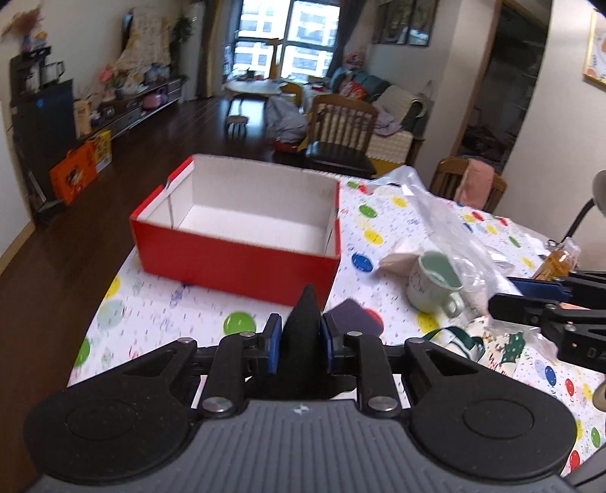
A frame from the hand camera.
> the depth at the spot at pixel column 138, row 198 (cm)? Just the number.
173
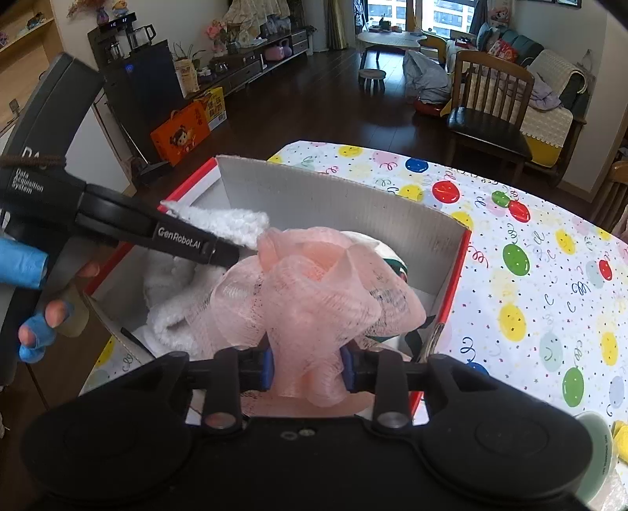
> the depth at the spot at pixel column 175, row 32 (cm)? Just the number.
174
